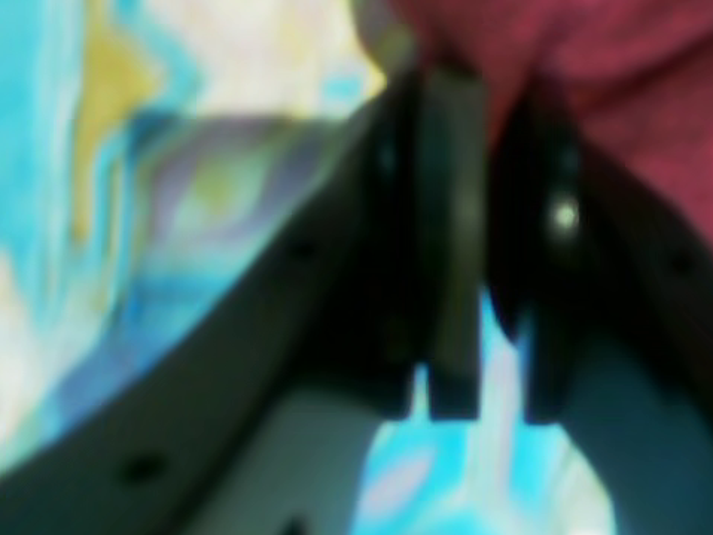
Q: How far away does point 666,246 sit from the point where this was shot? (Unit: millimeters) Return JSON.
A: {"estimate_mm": 80}
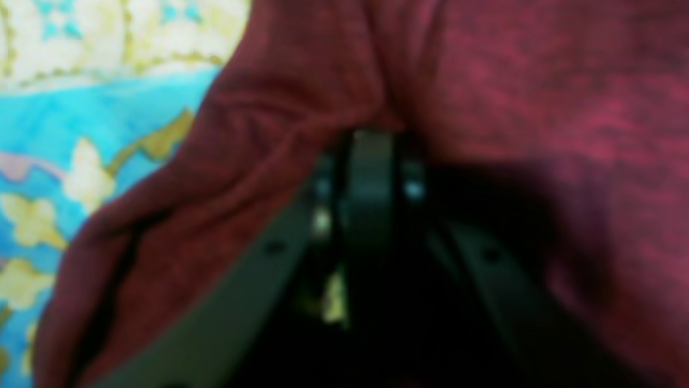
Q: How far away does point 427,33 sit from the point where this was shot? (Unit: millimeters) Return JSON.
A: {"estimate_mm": 113}
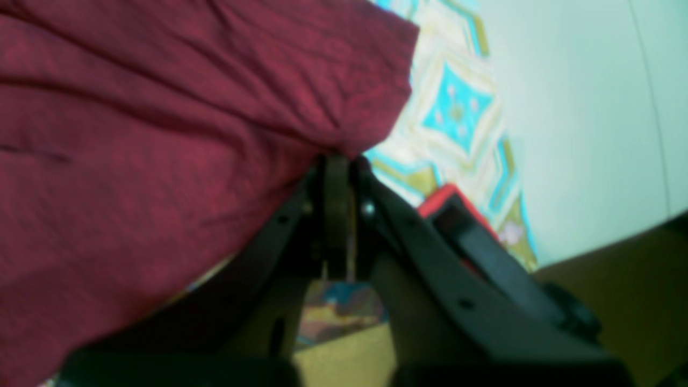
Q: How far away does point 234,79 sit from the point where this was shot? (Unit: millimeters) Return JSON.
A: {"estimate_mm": 125}
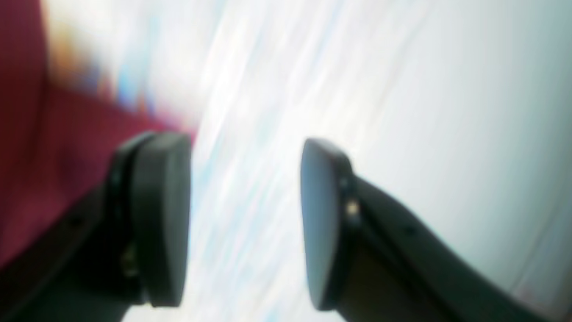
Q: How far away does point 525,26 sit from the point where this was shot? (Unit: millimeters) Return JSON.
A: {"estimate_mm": 440}
